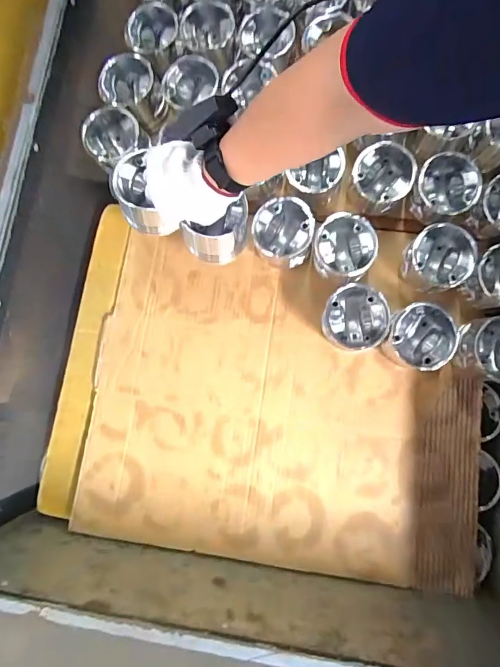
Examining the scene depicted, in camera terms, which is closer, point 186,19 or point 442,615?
point 442,615

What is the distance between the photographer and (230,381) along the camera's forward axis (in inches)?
26.86

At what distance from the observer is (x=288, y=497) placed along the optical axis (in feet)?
2.14

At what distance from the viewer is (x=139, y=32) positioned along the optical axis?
676mm

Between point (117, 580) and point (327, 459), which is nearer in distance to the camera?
point (117, 580)

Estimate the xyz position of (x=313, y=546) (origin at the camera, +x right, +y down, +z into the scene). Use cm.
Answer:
(9.8, 30.3, 63.7)

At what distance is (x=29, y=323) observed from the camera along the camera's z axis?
125.0cm

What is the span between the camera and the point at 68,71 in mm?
1072

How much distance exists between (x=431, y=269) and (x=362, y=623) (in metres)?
0.48

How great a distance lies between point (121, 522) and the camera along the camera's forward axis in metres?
0.68

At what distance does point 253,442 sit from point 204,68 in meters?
0.61

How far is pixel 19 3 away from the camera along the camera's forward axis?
1.29 metres

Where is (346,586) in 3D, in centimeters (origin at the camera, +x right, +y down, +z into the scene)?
(14.3, 35.0, 62.1)

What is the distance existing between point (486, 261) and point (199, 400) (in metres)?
0.49

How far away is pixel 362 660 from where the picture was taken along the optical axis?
1.595 feet

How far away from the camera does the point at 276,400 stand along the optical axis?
26.51 inches

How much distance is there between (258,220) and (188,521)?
465 mm

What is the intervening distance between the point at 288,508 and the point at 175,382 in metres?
0.26

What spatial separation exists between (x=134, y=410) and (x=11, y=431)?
78.2cm

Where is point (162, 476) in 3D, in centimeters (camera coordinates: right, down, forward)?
(-12.7, 21.2, 68.1)

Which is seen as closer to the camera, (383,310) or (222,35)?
(383,310)
